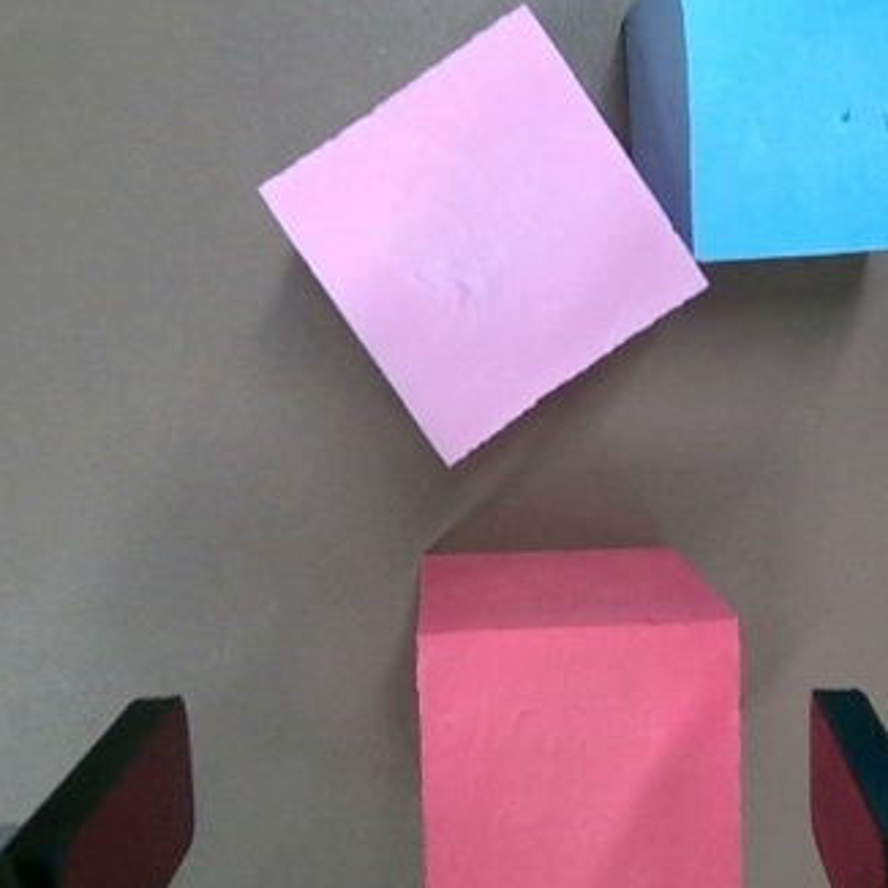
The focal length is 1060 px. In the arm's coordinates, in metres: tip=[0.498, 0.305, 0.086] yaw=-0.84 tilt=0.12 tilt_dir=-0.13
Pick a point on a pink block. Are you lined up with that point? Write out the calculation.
Pink block: at (578, 674)
Spot straight below the gripper: (494, 634)
Error right in the picture ~ 0.015 m
Error up in the picture ~ -0.008 m
Picture right, in the arm's axes = (cos(yaw), sin(yaw)) = (cos(-0.84), sin(-0.84)) = (0.667, -0.745)
Picture up, in the arm's axes = (-sin(yaw), cos(yaw)) = (0.745, 0.667)
Move = error right * picture right + error up * picture up = 0.015 * (0.667, -0.745) + (-0.008) * (0.745, 0.667) = (0.004, -0.017) m
Target = tip + move = (0.498, 0.305) + (0.004, -0.017) = (0.502, 0.288) m
Distance to move = sqrt(0.004**2 + (-0.017)**2) = 0.017 m
Lined up (within 0.02 m)? 0.017 < 0.02, so yes
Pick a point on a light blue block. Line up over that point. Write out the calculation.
Light blue block: at (802, 64)
Spot straight below the gripper: (494, 634)
Error right in the picture ~ 0.059 m
Error up in the picture ~ 0.107 m
Picture right, in the arm's axes = (cos(yaw), sin(yaw)) = (cos(-0.84), sin(-0.84)) = (0.667, -0.745)
Picture up, in the arm's axes = (-sin(yaw), cos(yaw)) = (0.745, 0.667)
Move = error right * picture right + error up * picture up = 0.059 * (0.667, -0.745) + 0.107 * (0.745, 0.667) = (0.119, 0.027) m
Target = tip + move = (0.498, 0.305) + (0.119, 0.027) = (0.617, 0.332) m
Distance to move = sqrt(0.119**2 + 0.027**2) = 0.122 m
Lined up before the move (within 0.02 m)? 0.122 >= 0.02, so no
